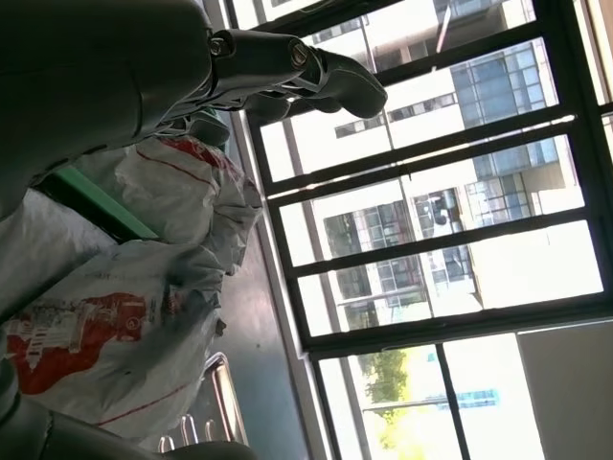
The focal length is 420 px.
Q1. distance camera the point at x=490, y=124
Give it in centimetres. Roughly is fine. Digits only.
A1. 222

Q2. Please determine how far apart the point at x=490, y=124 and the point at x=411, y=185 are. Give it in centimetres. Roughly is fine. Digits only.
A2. 50

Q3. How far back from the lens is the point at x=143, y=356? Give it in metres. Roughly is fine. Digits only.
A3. 0.29

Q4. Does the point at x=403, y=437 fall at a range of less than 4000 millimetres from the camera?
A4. Yes.

